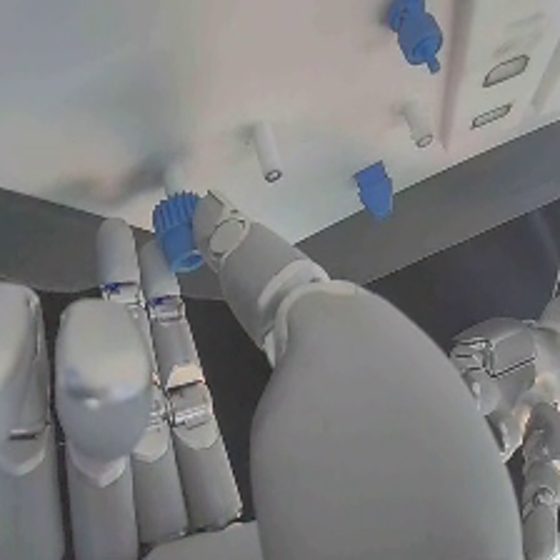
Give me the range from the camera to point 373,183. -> 19.6 centimetres
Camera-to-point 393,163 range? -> 21.0 centimetres
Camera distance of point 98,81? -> 8.4 centimetres
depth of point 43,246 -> 14.7 centimetres
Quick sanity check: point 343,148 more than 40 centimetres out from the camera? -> no
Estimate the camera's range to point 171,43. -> 8.4 centimetres
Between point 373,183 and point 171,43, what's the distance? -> 14.1 centimetres
